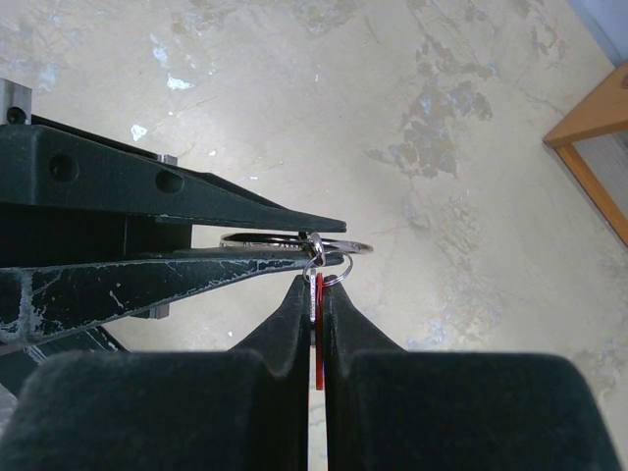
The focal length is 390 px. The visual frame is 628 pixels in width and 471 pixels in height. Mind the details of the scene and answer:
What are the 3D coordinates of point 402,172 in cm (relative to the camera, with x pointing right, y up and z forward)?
(10.2, 8.5, 47.7)

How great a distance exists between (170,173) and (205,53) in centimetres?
37.1

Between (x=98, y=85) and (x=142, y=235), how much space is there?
36.3 cm

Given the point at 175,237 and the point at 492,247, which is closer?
the point at 175,237

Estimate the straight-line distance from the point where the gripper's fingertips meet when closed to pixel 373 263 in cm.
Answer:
33.3

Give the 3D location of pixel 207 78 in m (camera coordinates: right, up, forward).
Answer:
(-0.130, 0.187, 0.441)

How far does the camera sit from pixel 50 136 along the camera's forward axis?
0.332ft

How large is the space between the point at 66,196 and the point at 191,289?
0.051m

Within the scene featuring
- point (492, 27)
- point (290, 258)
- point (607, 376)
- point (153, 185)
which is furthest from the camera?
point (607, 376)

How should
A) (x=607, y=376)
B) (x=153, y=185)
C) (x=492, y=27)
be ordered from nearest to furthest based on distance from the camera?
(x=153, y=185) → (x=492, y=27) → (x=607, y=376)

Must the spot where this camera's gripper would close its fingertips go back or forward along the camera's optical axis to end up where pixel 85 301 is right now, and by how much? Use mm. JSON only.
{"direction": "back", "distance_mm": 37}

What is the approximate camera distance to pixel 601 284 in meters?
0.521

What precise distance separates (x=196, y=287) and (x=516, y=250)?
471 mm

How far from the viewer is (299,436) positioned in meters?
0.068

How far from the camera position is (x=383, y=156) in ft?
1.551

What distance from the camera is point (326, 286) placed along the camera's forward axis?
0.419ft

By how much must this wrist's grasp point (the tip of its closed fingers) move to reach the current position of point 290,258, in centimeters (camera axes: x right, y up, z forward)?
(-1.1, 0.8, 0.8)

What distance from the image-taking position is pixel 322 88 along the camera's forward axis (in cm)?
45.9

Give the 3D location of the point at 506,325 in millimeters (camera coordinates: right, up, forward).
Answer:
(245, -111, 504)

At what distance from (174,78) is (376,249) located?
30.9 cm

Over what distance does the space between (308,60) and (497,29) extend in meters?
0.249

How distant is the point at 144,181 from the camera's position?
0.125 meters

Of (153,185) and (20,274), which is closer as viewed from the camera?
(20,274)

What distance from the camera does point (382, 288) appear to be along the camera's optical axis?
1.572 ft

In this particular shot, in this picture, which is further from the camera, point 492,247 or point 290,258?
point 492,247

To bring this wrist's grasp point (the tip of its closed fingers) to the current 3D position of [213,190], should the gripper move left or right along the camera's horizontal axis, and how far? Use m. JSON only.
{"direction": "left", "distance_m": 0.038}

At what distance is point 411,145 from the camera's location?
0.477 metres
